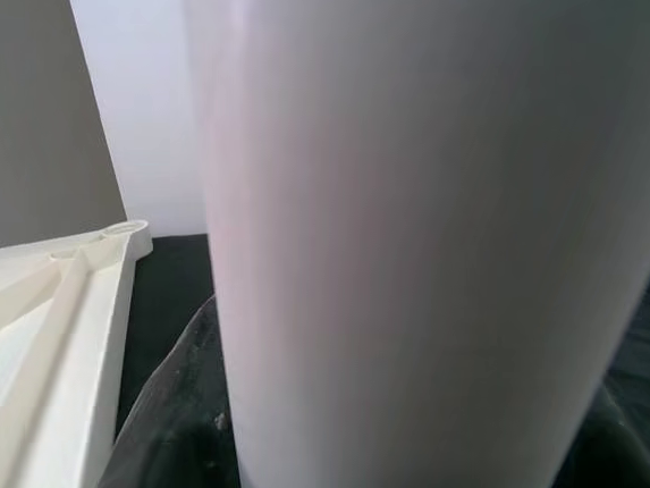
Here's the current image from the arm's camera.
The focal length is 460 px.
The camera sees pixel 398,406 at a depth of 5.6 centimeters.
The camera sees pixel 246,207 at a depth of 5.0 centimeters.
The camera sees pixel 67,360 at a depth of 31.9 centimeters.
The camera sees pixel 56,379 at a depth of 29.8 centimeters.
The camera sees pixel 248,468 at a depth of 6.3 centimeters.
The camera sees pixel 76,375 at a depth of 30.0 centimeters.
